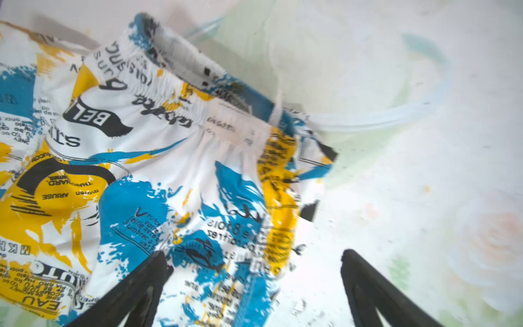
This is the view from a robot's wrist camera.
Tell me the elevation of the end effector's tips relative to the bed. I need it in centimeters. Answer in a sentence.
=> The tips are 8.8 cm up.
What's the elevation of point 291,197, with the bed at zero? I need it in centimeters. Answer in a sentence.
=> It's 3.2 cm up.
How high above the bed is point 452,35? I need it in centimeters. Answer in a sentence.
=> Its height is 0.0 cm.
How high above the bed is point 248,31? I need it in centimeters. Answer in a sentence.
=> Its height is 0.0 cm.
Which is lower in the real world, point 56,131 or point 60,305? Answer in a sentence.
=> It's point 60,305.
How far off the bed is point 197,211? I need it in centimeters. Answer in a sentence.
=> Its height is 4.2 cm.
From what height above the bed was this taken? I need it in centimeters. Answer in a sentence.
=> The camera is at 18.1 cm.
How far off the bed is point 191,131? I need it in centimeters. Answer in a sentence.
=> Its height is 3.9 cm.
